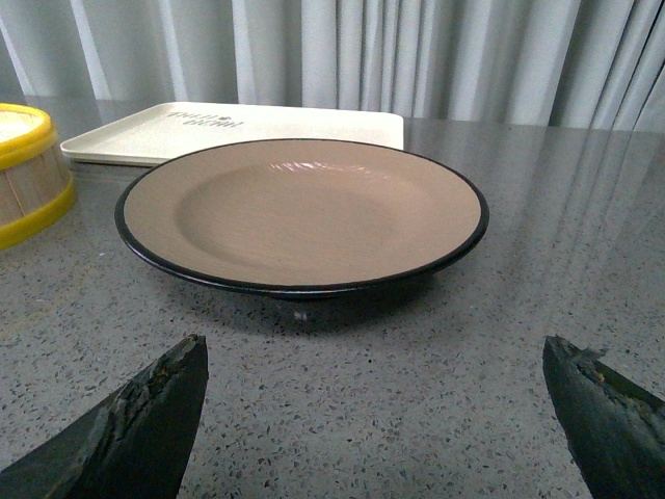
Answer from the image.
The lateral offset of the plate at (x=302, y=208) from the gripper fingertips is 3.1 cm to the left.
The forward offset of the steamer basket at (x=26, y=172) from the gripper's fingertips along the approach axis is 20.5 cm.
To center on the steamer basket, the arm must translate left.
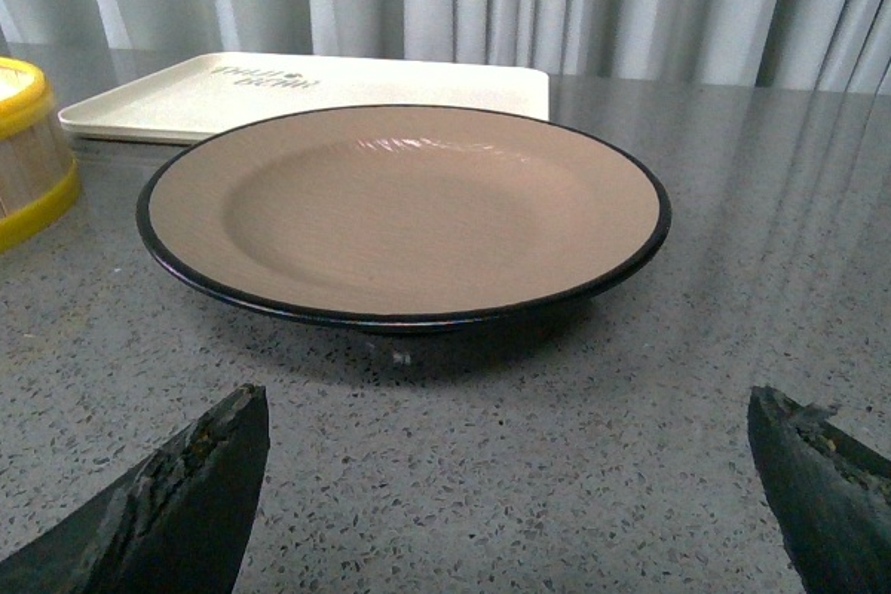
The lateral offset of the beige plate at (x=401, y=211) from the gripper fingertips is 3.2 cm to the left.
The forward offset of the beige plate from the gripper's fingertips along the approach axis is 19.8 cm.
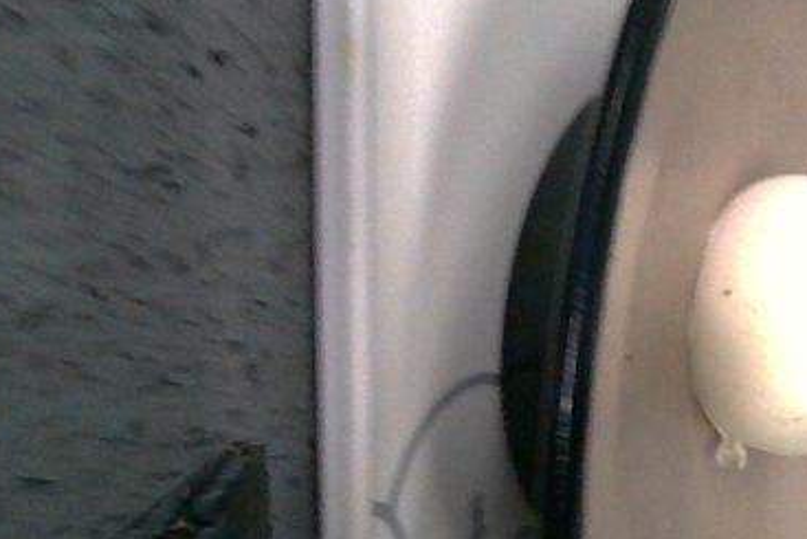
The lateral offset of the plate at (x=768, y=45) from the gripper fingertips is 4.4 cm to the right.
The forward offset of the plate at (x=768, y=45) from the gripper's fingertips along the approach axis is 9.7 cm.
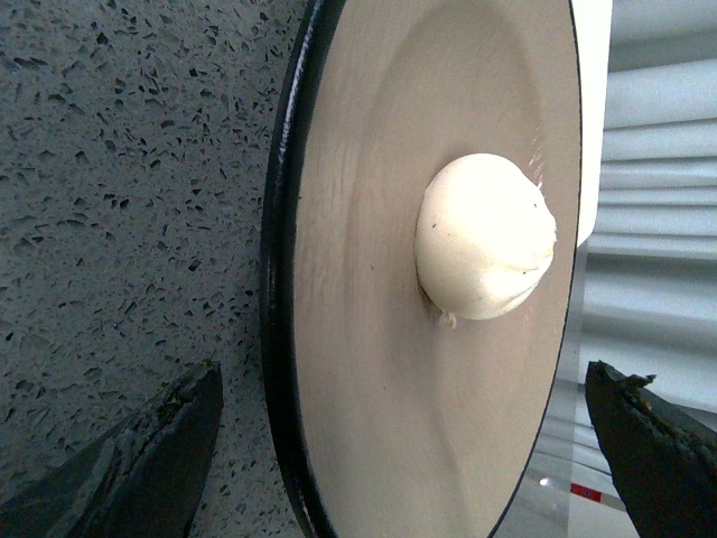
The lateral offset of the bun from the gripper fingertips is 2.9 cm to the right.
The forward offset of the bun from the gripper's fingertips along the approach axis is 4.5 cm.
